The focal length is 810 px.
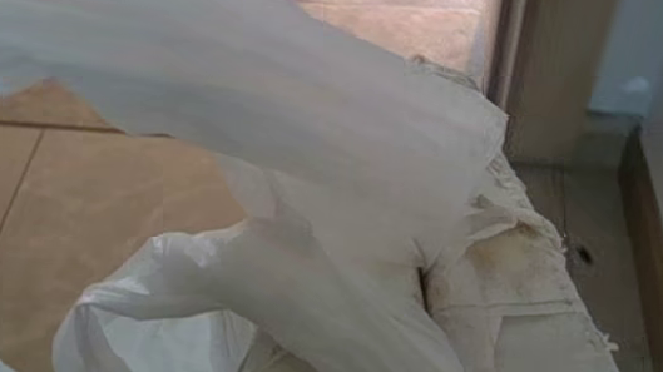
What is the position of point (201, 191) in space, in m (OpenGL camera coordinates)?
(-0.150, -0.004, -0.924)

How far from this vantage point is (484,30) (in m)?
0.99

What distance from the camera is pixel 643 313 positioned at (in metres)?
0.82

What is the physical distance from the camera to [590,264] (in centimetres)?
85.5

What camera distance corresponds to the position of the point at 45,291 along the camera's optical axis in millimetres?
852

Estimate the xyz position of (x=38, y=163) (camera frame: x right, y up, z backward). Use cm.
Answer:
(-34.9, 2.8, -95.6)

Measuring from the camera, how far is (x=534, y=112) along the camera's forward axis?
870mm

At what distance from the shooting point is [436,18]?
109.0 cm

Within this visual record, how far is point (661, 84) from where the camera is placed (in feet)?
2.70

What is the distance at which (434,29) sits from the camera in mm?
1076

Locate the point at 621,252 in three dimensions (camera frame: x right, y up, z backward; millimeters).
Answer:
(304, -69, -860)

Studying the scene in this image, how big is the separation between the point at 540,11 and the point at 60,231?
0.56 meters

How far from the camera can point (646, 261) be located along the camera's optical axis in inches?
32.28
